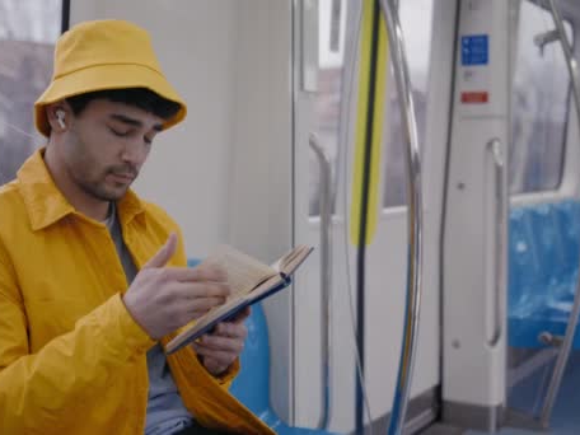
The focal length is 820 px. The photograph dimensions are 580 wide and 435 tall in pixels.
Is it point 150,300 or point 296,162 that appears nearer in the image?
point 150,300

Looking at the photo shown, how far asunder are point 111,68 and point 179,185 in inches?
45.7

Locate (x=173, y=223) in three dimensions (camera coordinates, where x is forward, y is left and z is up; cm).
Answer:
(213, 31, -2)

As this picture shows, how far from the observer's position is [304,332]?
3.16 meters

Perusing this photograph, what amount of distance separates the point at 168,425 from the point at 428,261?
8.84ft

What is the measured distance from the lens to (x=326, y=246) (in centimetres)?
285

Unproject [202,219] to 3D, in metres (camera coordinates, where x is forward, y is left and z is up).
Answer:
(2.87, 0.31, -0.01)

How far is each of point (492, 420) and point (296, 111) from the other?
2.42 metres

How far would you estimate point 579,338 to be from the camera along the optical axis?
4.45 m

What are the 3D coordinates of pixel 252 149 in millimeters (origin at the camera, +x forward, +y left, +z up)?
(2820, 130, 235)

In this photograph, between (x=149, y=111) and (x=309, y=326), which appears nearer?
(x=149, y=111)

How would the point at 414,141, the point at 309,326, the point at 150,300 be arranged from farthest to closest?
the point at 309,326 > the point at 414,141 > the point at 150,300

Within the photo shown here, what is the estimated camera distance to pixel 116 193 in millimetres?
1712

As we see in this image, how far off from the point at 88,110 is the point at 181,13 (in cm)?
117

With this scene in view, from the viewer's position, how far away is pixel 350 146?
3.73 m

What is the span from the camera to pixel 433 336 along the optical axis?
443 centimetres

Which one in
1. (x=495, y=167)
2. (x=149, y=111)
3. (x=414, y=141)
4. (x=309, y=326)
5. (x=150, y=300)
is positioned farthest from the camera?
(x=495, y=167)

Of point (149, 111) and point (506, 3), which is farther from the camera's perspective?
point (506, 3)

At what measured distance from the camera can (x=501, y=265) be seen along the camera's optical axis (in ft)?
14.1

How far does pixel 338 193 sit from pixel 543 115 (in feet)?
11.9

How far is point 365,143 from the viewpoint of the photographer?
280 cm

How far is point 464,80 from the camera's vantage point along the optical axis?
4.35 m

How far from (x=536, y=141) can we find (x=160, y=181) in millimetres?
4724
